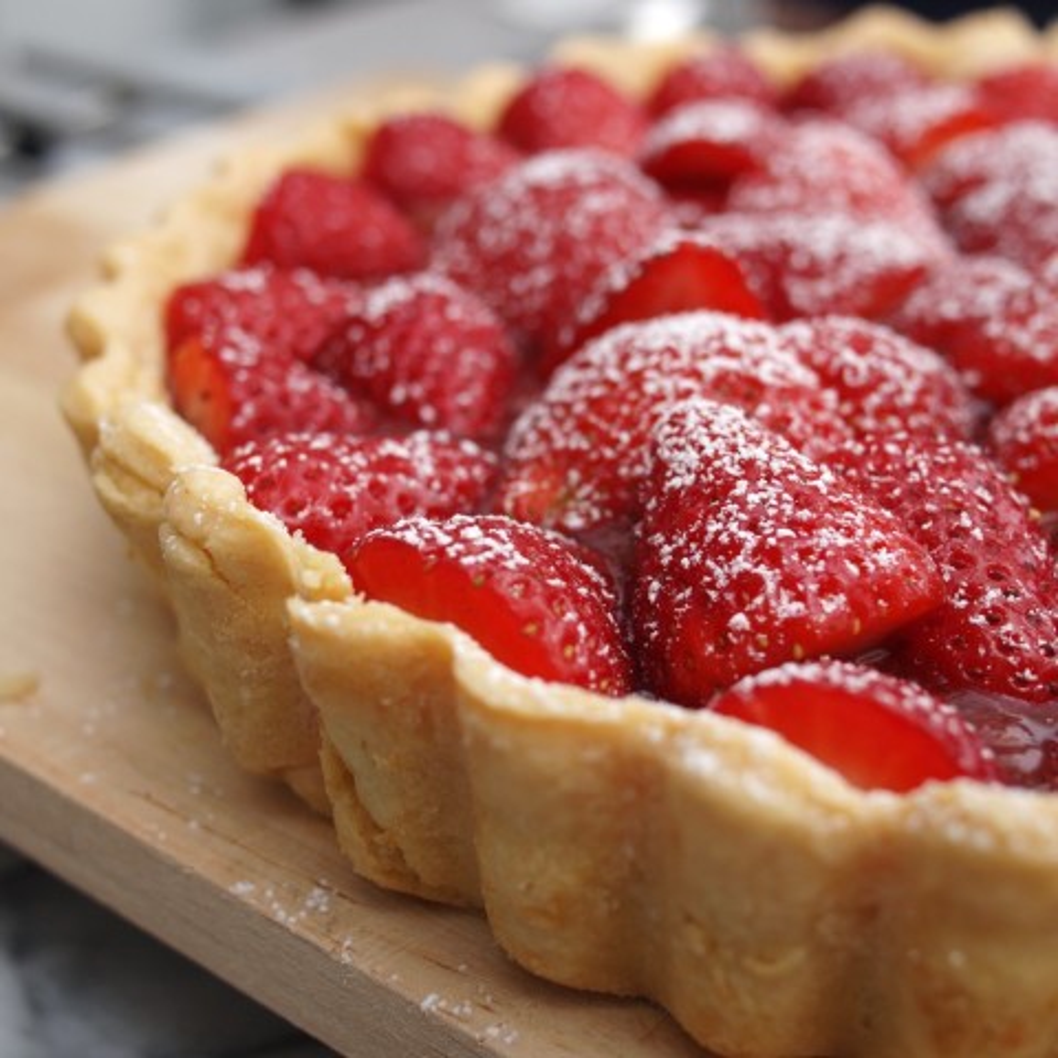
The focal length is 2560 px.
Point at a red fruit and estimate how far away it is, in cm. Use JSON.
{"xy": [627, 406], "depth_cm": 26.8}
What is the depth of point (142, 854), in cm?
25.9
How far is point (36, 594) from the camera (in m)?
0.303
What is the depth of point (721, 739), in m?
0.218
